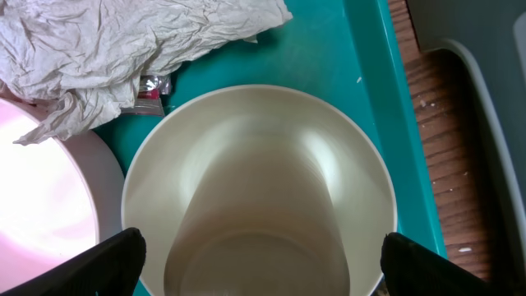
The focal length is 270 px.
To grasp the teal tray at (329, 56), the jaws have to slide right.
Depth-wise, along the approach, the teal tray at (329, 56) lies in front of the fingers by 8.2 cm.
